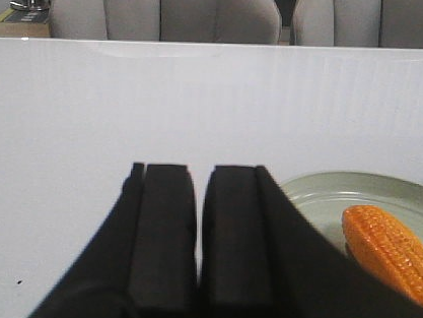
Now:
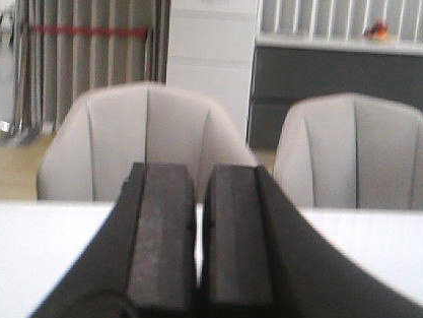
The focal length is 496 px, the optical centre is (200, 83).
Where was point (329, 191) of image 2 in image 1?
[350, 36]
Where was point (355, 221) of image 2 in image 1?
[380, 52]
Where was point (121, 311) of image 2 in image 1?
on the gripper
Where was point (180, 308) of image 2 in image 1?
on the gripper
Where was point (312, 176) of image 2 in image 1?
[334, 20]
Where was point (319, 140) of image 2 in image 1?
out of view
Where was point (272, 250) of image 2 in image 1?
on the gripper
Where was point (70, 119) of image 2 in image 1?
out of view
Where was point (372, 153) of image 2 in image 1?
out of view
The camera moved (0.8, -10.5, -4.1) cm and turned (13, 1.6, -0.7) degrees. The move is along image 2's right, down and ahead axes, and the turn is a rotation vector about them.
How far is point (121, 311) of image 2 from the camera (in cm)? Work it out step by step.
Same point in image 1: it moves with the camera, so can't triangulate
Depth ~ 6.9 cm
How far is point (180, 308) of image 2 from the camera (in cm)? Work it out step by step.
Same point in image 1: it moves with the camera, so can't triangulate
Depth ~ 7.1 cm
